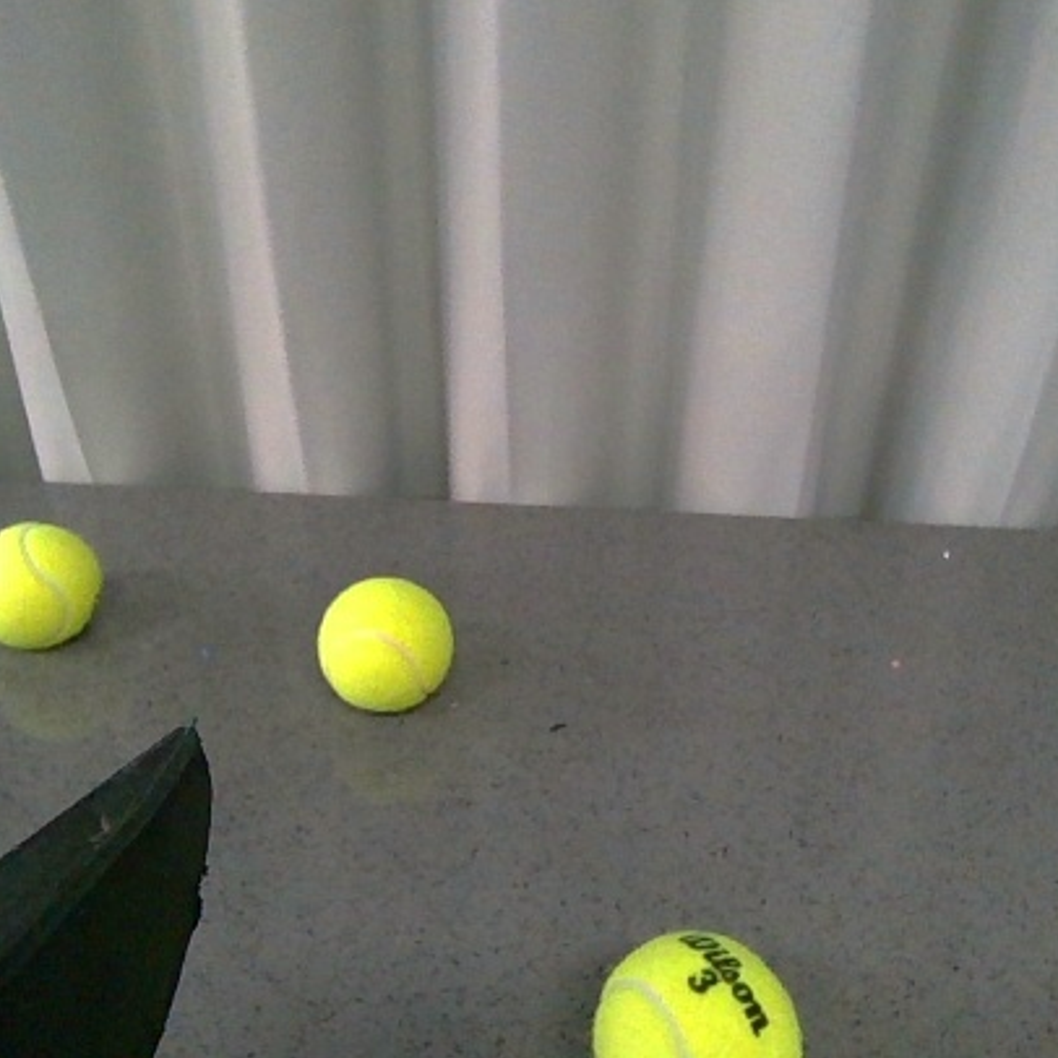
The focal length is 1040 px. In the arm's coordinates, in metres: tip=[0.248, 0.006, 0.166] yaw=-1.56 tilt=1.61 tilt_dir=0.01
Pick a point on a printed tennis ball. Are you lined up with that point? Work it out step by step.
Printed tennis ball: pixel (697, 1035)
Spot straight below the gripper: below the image
Offset right in the image: about 0.034 m
Offset up in the image: about 0.121 m
Image right, in the arm's axes = (cos(yaw), sin(yaw)) = (cos(-1.56), sin(-1.56)) = (0.011, -1.000)
Image up, in the arm's axes = (-sin(yaw), cos(yaw)) = (1.000, 0.011)
Move = offset right * image right + offset up * image up = 0.034 * (0.011, -1.000) + 0.121 * (1.000, 0.011) = (0.121, -0.033) m
Goal = tip + move = (0.248, 0.006) + (0.121, -0.033) = (0.369, -0.027) m
Length of the move = sqrt(0.121^2 + (-0.033)^2) = 0.125 m
Lined up (within 0.02 m)? 0.125 >= 0.02, so no
